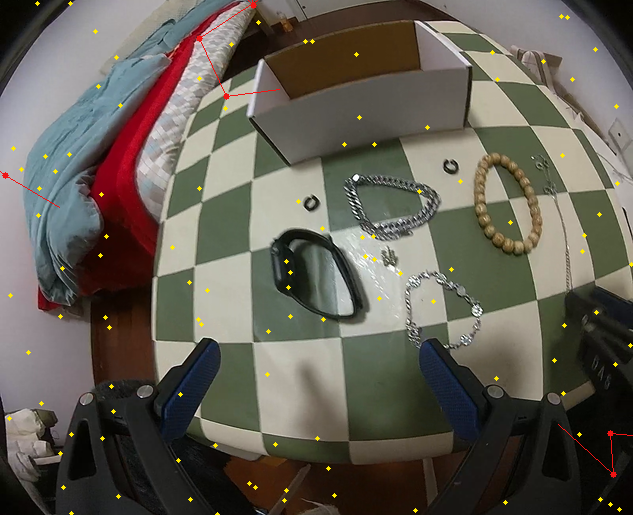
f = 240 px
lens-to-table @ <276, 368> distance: 17.6 cm
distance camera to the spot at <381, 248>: 17.0 cm
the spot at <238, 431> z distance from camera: 17.3 cm
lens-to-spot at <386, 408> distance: 14.2 cm
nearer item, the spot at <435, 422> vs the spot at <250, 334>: the spot at <435, 422>
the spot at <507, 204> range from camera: 14.1 cm
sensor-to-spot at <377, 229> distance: 17.3 cm
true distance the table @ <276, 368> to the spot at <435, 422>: 12.5 cm
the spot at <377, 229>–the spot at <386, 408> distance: 12.8 cm
